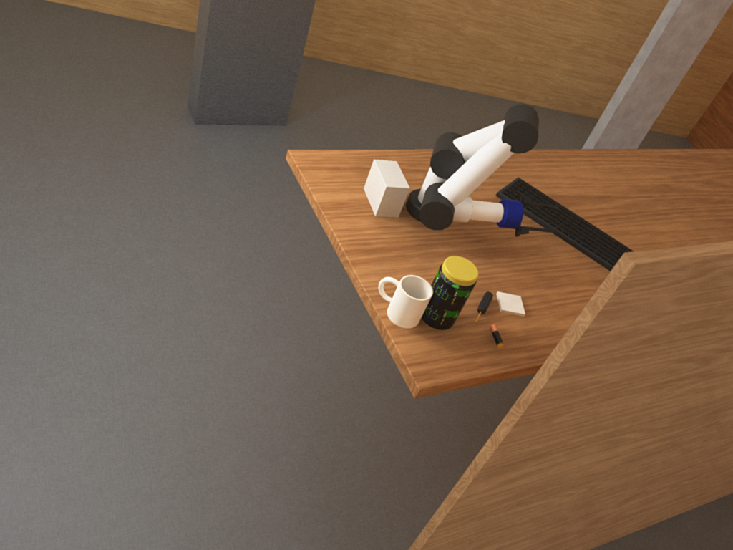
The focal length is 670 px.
What's the as-the-crow-flies distance from the screwdriver at (484, 304) to the jar at (449, 292)?

0.17 m

What's the end-to-end length of the jar?

0.15 m

What distance separates the mug from the camera?

1.28 m

Planning a pinch grasp on the jar: how wide is it?

0.07 m

Please tell me the depth of the jar as seen from the camera.

1.27 m

